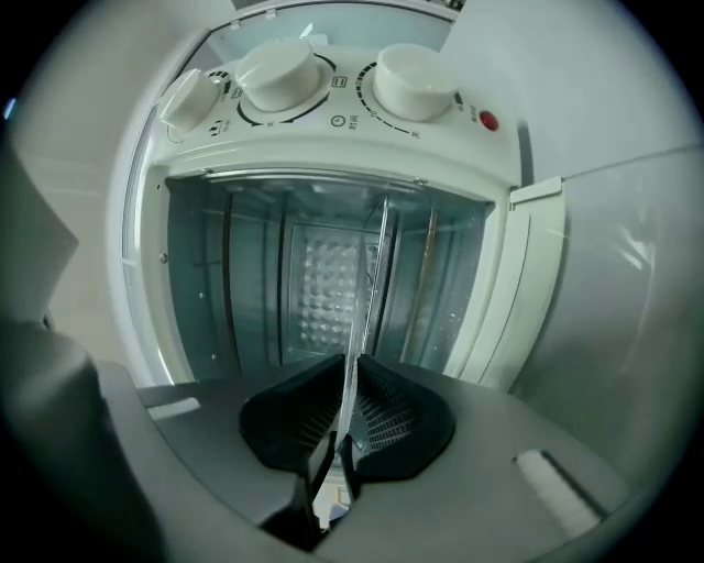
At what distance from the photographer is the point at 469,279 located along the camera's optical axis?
3.73 inches

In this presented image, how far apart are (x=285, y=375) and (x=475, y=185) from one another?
13.1 cm

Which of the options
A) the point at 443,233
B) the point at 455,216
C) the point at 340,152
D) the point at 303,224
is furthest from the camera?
the point at 303,224

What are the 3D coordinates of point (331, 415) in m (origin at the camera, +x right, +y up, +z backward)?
(-0.014, -0.087, -0.085)

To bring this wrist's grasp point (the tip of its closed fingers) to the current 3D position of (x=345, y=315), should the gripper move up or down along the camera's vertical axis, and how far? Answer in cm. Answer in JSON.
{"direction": "down", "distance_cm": 2.8}

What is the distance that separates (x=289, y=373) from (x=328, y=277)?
10.02 inches

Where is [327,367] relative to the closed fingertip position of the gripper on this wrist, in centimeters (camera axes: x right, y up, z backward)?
(-0.8, 0.1, 2.0)

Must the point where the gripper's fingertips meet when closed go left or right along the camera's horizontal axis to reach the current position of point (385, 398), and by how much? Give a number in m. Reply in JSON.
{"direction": "right", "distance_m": 0.023}

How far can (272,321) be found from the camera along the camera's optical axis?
0.271m

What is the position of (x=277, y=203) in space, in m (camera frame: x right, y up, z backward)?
(-0.079, 0.075, -0.155)

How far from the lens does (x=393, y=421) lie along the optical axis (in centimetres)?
6.7

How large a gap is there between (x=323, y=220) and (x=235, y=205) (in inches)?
6.49

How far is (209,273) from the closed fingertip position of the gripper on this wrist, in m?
0.136

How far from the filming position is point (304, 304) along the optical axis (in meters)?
0.331

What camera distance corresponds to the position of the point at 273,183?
10.4 centimetres

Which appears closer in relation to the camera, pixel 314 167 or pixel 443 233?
pixel 314 167

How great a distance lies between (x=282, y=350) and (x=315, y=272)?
175 millimetres

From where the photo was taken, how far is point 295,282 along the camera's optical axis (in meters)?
0.319

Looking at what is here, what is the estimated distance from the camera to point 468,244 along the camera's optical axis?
0.104 metres

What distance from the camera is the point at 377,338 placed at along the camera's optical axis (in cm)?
30.0

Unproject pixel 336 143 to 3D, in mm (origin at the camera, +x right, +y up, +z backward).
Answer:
(-8, 56, -59)

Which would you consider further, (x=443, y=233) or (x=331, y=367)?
(x=443, y=233)

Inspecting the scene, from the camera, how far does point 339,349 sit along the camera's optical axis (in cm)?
35.4

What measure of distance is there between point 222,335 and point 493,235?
9.49 inches

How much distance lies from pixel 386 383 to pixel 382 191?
0.382 ft

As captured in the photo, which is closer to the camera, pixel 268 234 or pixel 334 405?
pixel 334 405

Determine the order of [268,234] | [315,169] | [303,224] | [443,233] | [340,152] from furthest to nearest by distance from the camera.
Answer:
[303,224]
[268,234]
[443,233]
[315,169]
[340,152]
